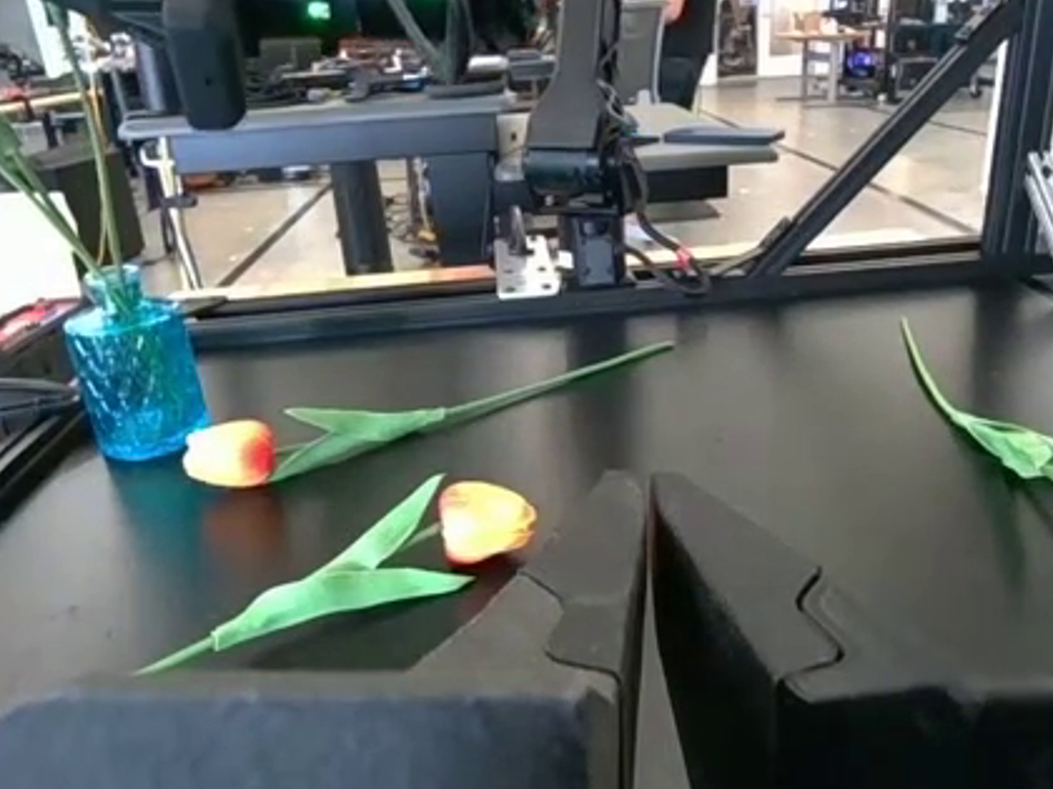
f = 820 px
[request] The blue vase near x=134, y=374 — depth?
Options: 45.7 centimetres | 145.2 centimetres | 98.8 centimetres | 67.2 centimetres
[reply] 45.7 centimetres
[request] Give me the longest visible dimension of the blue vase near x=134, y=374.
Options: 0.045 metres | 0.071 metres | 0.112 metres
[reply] 0.112 metres
